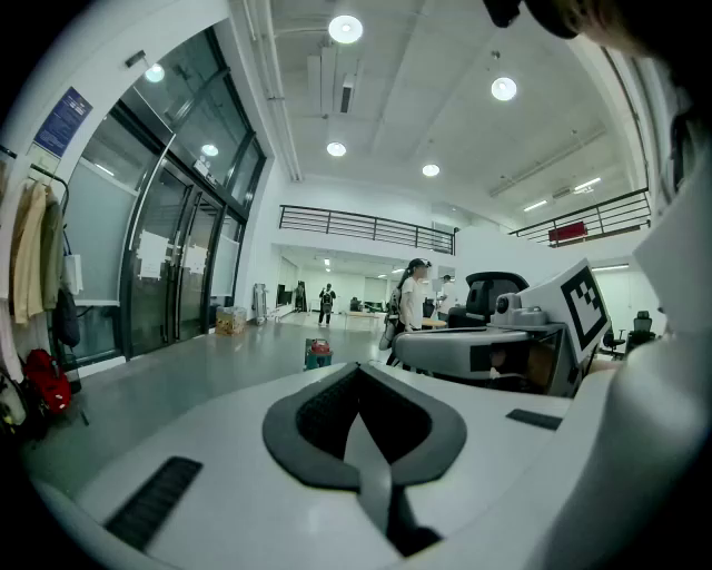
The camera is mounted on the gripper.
(1) I'd like to know which is nearer the camera: the point at 293,187 or the point at 249,200.
Solution: The point at 249,200.
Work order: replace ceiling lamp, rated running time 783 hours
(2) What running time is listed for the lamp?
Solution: The listed running time is 783 hours.
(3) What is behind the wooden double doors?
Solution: The double doors are glass with dark frames, not wooden.
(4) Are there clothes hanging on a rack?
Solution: Yes, several garments hang on a rack at the left.
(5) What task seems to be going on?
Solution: Unclear; perhaps moving a gripper around an indoor space
(6) What's the distance to the point at 336,228 from the camera position?
Solution: 17.1 feet.
(7) 10 feet: is the point at 310,165 farther than that from the camera?
Solution: Yes.
